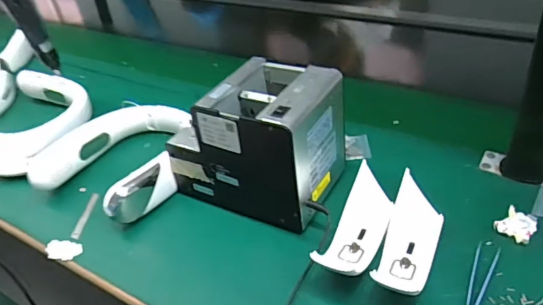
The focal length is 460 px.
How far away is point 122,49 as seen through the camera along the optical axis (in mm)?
2518

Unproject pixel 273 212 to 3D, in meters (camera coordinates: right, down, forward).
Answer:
(0.002, 0.069, 0.521)

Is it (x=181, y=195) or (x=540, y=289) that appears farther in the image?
(x=181, y=195)

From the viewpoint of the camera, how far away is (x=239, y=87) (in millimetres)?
525

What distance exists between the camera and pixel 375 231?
499 mm

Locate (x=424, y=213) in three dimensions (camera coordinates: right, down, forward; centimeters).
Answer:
(16.6, 6.6, 49.9)

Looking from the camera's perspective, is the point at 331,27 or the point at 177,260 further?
the point at 331,27

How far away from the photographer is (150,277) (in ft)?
1.749

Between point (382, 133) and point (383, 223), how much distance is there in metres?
0.201

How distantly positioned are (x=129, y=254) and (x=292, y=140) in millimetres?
254

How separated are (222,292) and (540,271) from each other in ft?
1.075

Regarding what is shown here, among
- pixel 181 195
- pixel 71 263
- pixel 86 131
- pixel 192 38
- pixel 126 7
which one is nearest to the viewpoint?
pixel 71 263

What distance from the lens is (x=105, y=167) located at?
673mm

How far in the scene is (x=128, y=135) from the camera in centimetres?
70.6

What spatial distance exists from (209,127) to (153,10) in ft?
6.828

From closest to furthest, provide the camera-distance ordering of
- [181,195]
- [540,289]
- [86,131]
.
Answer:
1. [540,289]
2. [181,195]
3. [86,131]

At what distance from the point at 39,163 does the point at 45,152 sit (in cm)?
1.8

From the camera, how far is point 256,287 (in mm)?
508

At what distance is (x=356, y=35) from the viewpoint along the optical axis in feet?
6.909

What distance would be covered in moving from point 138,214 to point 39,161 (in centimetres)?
16.9

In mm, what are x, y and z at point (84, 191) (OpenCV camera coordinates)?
(-261, 54, 635)

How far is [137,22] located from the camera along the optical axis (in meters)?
2.488

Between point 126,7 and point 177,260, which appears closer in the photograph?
point 177,260
